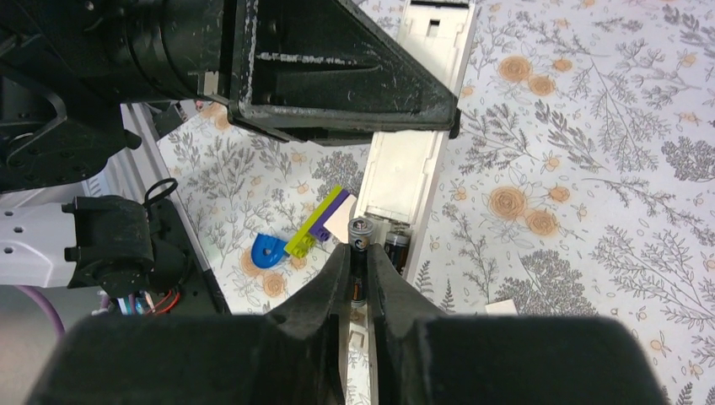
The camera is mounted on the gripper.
Report the depth value at pixel (642, 79).
Answer:
16.6 inches.
quick q: pixel (222, 242) under 40 inches from the cam?
Answer:
Yes.
how far pixel (239, 321) from pixel (222, 242)
Answer:
18.1 inches.
Which is nearest the camera out of pixel (375, 103) and pixel (43, 119)?
Answer:
Pixel (375, 103).
What's the as-the-crow-flies distance from pixel (375, 103) to pixel (453, 175)?
Answer:
12.0 inches.
How far is pixel (239, 321) from me, looking through this camera?
Answer:
1.5 inches.
Can you tell how far pixel (453, 175) is from the camera?
Answer:
16.9 inches.
Report the point-to-point distance between pixel (43, 119) and pixel (642, 79).
Answer:
21.9 inches.
